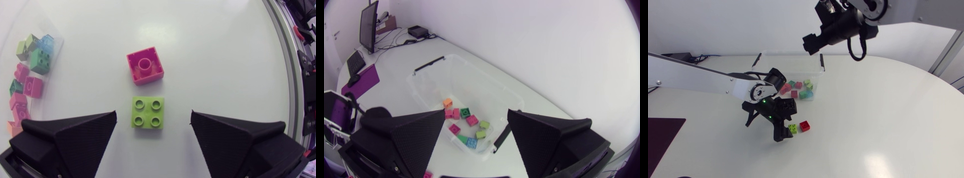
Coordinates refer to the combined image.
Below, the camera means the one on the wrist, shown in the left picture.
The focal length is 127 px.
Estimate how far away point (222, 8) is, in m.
0.175
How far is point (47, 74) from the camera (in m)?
0.151
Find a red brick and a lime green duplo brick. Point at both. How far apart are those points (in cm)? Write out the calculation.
Red brick: pixel (145, 65), depth: about 13.5 cm
Lime green duplo brick: pixel (148, 112), depth: about 12.0 cm
Offset across the image: about 4.7 cm
Depth offset = 13.5 - 12.0 = 1.5 cm
Straight-line distance = sqrt(offset across the image^2 + depth offset^2) = sqrt(4.7^2 + 1.5^2) = 4.9 cm
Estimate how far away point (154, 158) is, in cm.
12.5
